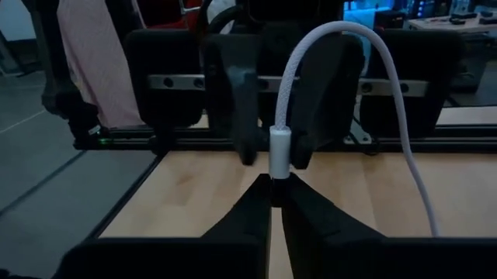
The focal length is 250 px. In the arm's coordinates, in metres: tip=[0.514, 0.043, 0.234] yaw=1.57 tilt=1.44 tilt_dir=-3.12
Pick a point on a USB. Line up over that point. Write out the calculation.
USB: at (280, 151)
Where the gripper would land: (275, 183)
Gap right in the image ≈ 0.003 m
Gap up in the image ≈ -0.006 m, after correcting for the viewing angle (in raw pixels, the point is above the landing spot)
Image right, in the arm's axes = (cos(yaw), sin(yaw)) = (cos(1.57), sin(1.57)) = (0.001, 1.000)
Image up, in the arm's axes = (-sin(yaw), cos(yaw)) = (-1.000, 0.001)
Move = gap right × image right + gap up × image up = 0.003 × (0.001, 1.000) + (-0.006) × (-1.000, 0.001) = (0.006, 0.003) m
Target = tip + move = (0.514, 0.043) + (0.006, 0.003) = (0.520, 0.046) m
Length of the move = √(0.006² + 0.003²) = 0.007 m
Lined up already (within 0.02 m)? 0.007 < 0.02, so yes
